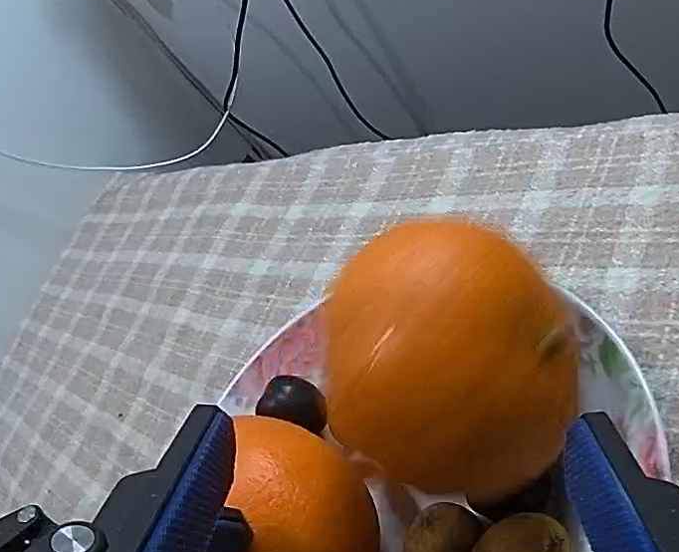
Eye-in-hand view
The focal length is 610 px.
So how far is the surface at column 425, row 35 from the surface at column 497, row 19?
2.6 in
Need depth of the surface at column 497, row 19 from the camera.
15.9 in
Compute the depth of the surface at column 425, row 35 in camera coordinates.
17.8 in
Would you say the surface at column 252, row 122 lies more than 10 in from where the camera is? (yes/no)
yes
